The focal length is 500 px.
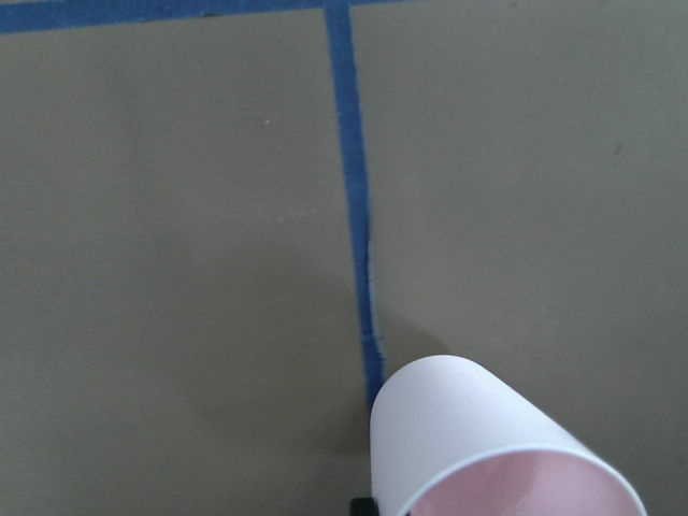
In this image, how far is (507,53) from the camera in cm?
20.4

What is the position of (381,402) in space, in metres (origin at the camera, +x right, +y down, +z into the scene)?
(0.015, 0.057, 0.201)

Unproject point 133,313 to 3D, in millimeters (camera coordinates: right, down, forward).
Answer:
(-82, 20, 194)

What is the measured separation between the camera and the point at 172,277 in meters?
0.195

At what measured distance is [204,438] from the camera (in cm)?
20.7

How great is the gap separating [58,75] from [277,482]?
7.12 inches

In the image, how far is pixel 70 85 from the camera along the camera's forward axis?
0.584 ft

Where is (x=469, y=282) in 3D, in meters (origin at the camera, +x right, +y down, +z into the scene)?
(0.054, 0.009, 0.216)

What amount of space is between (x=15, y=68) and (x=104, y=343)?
0.341 feet

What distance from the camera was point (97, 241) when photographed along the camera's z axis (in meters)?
0.188

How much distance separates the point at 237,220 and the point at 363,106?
0.067m

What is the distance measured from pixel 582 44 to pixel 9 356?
0.854 ft

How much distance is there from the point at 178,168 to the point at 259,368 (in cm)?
8.6

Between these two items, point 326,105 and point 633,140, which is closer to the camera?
point 326,105

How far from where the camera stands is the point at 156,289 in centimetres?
19.4

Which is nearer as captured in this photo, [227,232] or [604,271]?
[227,232]

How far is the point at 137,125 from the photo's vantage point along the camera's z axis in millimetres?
184

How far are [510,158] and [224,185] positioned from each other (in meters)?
0.118

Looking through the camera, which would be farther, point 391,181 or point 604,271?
point 604,271

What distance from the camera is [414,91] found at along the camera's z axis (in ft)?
0.655

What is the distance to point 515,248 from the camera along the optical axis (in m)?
0.218
